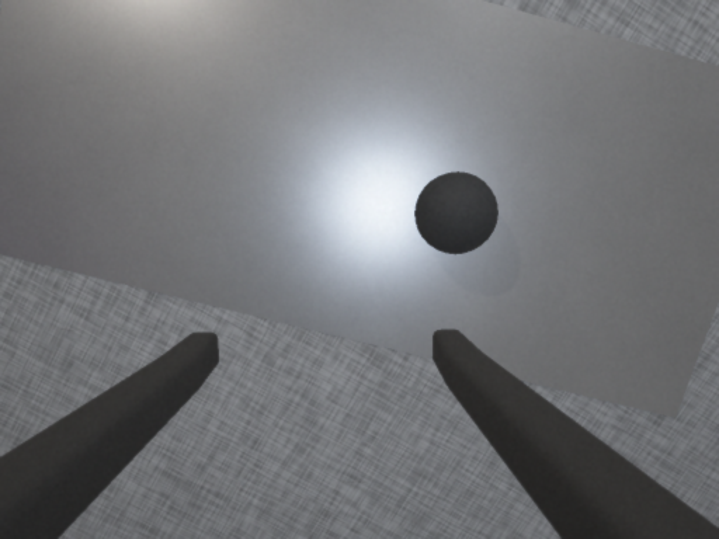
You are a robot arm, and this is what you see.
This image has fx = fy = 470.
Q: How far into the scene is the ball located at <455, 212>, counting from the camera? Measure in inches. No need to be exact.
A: 12
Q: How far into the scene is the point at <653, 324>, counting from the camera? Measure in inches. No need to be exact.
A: 14
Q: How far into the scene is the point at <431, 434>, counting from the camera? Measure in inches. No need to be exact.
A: 15
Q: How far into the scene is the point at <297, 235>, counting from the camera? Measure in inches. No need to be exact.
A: 14
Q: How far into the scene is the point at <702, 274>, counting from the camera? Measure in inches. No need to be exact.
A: 14
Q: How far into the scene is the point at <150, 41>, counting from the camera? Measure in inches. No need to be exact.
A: 13
